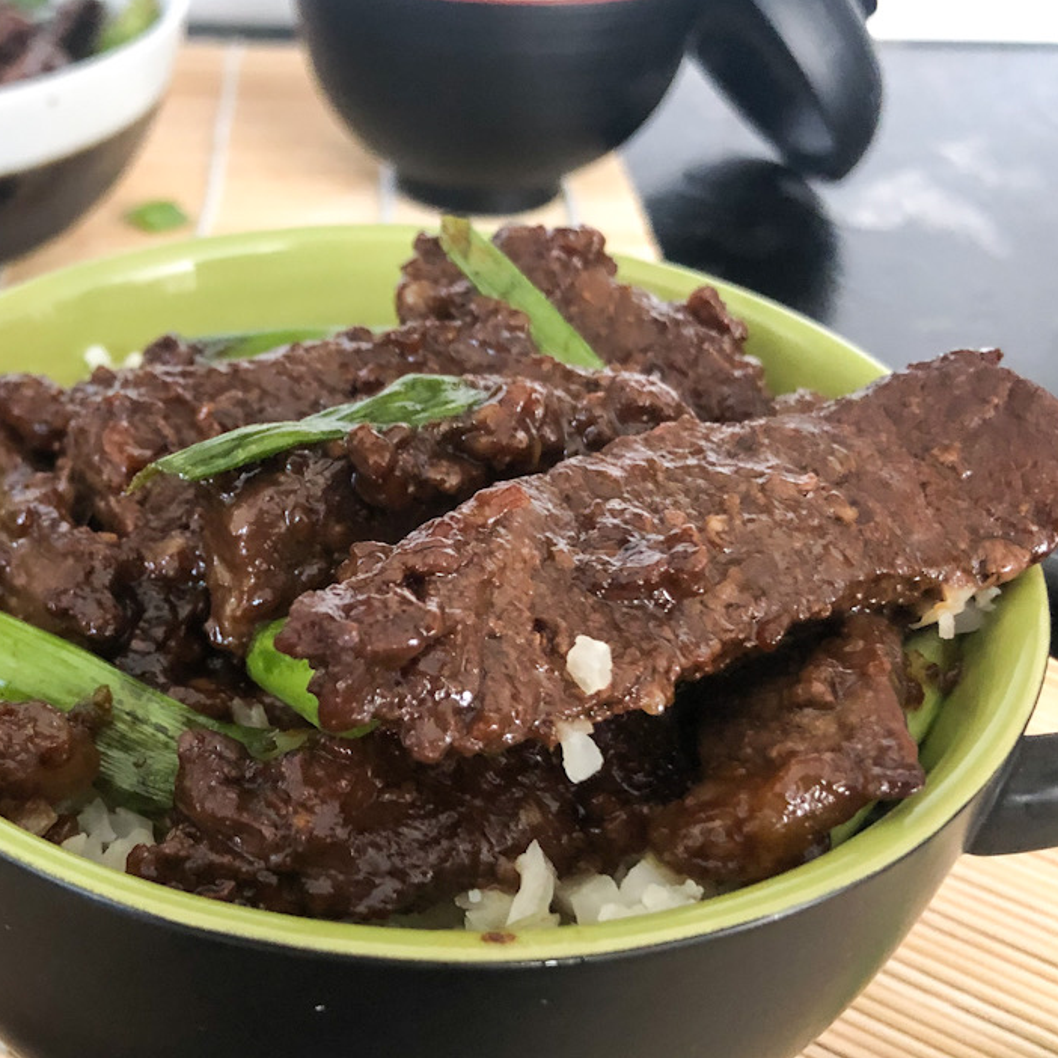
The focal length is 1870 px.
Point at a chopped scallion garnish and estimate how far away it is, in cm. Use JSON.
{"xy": [323, 425], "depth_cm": 20.4}
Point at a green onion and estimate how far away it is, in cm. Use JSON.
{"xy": [55, 681], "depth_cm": 20.9}
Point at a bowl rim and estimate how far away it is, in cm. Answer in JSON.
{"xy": [302, 929], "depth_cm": 16.3}
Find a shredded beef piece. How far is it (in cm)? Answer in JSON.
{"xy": [697, 555], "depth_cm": 18.3}
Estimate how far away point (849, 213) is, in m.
0.457
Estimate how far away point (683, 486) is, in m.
0.196
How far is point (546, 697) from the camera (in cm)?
17.7
